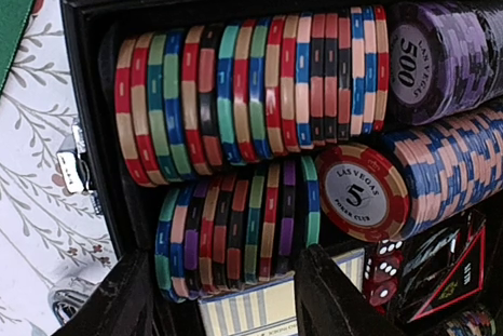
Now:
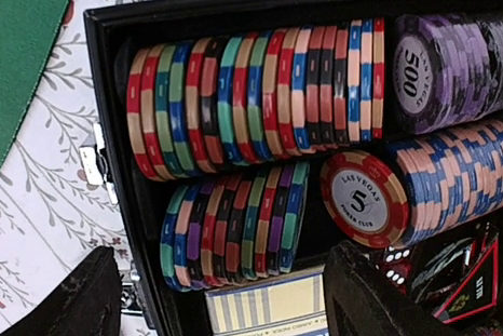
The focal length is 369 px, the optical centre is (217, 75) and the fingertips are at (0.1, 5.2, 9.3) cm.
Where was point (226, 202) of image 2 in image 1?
[223, 205]
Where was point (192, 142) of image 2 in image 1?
[190, 143]
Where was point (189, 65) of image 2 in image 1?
[184, 57]
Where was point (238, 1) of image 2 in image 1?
out of view
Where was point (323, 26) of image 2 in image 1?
[323, 13]
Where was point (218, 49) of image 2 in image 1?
[214, 38]
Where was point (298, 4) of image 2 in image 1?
out of view
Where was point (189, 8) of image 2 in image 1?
out of view
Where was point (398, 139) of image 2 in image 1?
[394, 130]
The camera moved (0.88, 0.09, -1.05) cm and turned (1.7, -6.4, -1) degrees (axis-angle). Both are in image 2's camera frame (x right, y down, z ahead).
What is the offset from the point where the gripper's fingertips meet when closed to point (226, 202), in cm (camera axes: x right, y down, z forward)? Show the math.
In image 1: (223, 205)
Lens distortion: small
Without the rotation = (223, 205) rotated by (-1.7, 6.4, 1) degrees = (262, 219)
Parallax in x = 262 - 226 = 36 px
Pixels from centre = 262 - 217 = 45 px
Depth = (focal length * move right - pixels from centre * move ahead) / parallax = (369 * 0.88 - 45 * (-1.05)) / 36 = (324.72 - (-47.25)) / 36 = 371.97 / 36 = 10.3 cm
Right of the camera ≈ 0.2 cm
Down from the camera ≈ 3.7 cm
Offset = (right, down, depth) - fingertips = (0.2, 3.7, 10.3) - (0.1, 5.2, 9.3) = (0.1, -1.5, 1.0) cm
Is that point where the fingertips would close? no
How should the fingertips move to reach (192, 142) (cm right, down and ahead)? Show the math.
In image 1: (190, 143)
Lens distortion: small
Without the rotation = (190, 143) rotated by (-1.7, 6.4, 1) degrees = (230, 154)
Parallax in x = 230 - 192 = 38 px
Pixels from centre = 230 - 217 = 13 px
Depth = (focal length * move right - pixels from centre * move ahead) / parallax = (369 * 0.88 - 13 * (-1.05)) / 38 = (324.72 - (-13.65)) / 38 = 338.37 / 38 = 8.9 cm
Right of the camera = (x - centre x) * depth / focal length = (192 - 217) * 8.9 / 369 = -0.6 cm
Down from the camera = (y - centre y) * depth / focal length = (142 - 75) * 8.9 / 369 = 1.6 cm
Offset = (right, down, depth) - fingertips = (-0.6, 1.6, 8.9) - (0.1, 5.2, 9.3) = (-0.7, -3.6, -0.4) cm
Is that point where the fingertips would close? no
